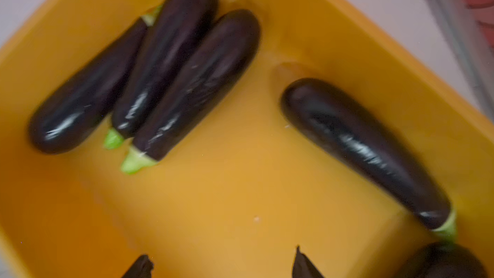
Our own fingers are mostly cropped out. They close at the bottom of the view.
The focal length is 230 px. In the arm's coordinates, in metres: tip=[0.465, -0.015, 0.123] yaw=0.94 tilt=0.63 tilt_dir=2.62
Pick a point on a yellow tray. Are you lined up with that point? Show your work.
Yellow tray: at (245, 194)
Going straight down, the gripper lands at: (234, 219)
Gap right in the picture ~ 0.010 m
Gap up in the picture ~ 0.020 m
Picture right, in the arm's axes = (cos(yaw), sin(yaw)) = (cos(0.94), sin(0.94)) = (0.590, 0.808)
Picture up, in the arm's axes = (-sin(yaw), cos(yaw)) = (-0.808, 0.590)
Move = gap right * picture right + gap up * picture up = 0.010 * (0.590, 0.808) + 0.020 * (-0.808, 0.590) = (-0.010, 0.020) m
Target = tip + move = (0.465, -0.015) + (-0.010, 0.020) = (0.455, 0.005) m
Distance to move = sqrt((-0.010)**2 + 0.020**2) = 0.022 m
Lined up (within 0.02 m)? 0.022 >= 0.02, so no
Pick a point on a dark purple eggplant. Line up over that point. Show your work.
Dark purple eggplant: at (329, 117)
Going straight down, the gripper lands at: (234, 219)
Gap right in the picture ~ 0.069 m
Gap up in the picture ~ 0.072 m
Picture right, in the arm's axes = (cos(yaw), sin(yaw)) = (cos(0.94), sin(0.94)) = (0.590, 0.808)
Picture up, in the arm's axes = (-sin(yaw), cos(yaw)) = (-0.808, 0.590)
Move = gap right * picture right + gap up * picture up = 0.069 * (0.590, 0.808) + 0.072 * (-0.808, 0.590) = (-0.017, 0.098) m
Target = tip + move = (0.465, -0.015) + (-0.017, 0.098) = (0.448, 0.083) m
Distance to move = sqrt((-0.017)**2 + 0.098**2) = 0.099 m
Already lined up (within 0.02 m)? 0.099 >= 0.02, so no
